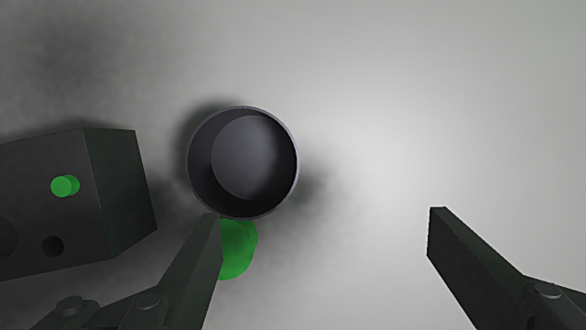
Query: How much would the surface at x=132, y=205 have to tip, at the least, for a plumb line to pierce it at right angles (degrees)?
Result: Approximately 90°.
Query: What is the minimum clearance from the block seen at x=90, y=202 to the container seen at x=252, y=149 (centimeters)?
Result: Approximately 4 centimeters.
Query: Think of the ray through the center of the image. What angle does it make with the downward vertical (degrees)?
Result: Approximately 4°.
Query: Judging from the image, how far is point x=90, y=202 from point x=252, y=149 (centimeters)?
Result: Approximately 10 centimeters.
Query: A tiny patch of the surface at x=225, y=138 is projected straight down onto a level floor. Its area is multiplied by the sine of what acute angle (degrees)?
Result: Approximately 90°.
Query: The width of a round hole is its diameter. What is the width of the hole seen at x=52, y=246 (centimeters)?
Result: Approximately 1 centimeter.
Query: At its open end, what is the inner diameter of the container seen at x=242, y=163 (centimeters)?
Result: Approximately 6 centimeters.
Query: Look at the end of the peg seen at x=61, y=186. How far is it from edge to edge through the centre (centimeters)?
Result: Approximately 1 centimeter.
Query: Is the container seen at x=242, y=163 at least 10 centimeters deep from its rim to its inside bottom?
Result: No.
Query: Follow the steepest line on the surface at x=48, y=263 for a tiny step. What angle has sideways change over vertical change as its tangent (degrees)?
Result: Approximately 90°.
